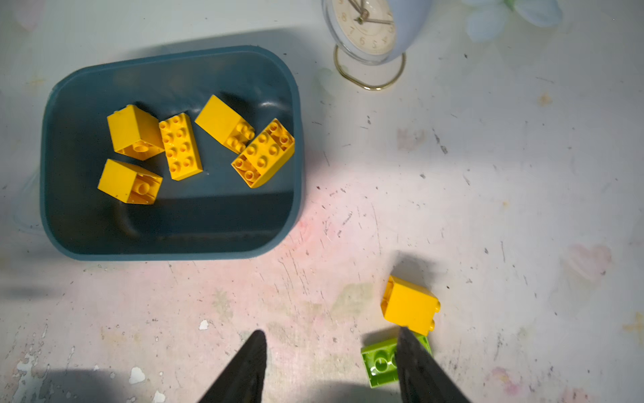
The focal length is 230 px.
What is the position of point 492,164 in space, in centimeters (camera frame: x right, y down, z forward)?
(16.3, -4.2, 22.3)

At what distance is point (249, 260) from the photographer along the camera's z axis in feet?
0.816

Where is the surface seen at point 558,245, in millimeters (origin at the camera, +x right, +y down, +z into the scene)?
(218, 30, 213)

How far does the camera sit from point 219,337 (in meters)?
0.249

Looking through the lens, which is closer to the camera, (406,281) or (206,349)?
(406,281)

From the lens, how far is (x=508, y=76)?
22.4 cm

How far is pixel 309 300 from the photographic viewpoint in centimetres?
23.8

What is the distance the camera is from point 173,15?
0.274 m

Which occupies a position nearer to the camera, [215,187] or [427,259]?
[427,259]

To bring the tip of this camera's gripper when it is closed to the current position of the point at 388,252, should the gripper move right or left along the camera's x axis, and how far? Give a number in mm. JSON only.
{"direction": "right", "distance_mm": 64}

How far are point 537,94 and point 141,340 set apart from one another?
489 millimetres

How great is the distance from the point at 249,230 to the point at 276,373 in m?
0.144

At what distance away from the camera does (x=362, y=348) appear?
22.1 cm

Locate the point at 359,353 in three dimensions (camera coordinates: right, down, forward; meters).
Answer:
(0.033, 0.136, 0.230)

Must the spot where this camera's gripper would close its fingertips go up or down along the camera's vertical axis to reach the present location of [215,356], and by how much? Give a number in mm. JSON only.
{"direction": "down", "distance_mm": 99}

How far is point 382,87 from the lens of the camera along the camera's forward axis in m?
0.237

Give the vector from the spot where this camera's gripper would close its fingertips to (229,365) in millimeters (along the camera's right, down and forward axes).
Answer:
(-31, -3, -20)

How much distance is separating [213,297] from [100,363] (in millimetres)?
164

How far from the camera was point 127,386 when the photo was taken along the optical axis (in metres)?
0.261

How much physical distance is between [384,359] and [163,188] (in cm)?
29.3

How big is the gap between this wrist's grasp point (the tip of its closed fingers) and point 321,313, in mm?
150

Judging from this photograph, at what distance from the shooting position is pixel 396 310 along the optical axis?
0.649 ft

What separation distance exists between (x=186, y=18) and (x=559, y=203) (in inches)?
17.51

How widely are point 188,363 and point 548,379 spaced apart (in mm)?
361

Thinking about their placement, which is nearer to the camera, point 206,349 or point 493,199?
point 493,199
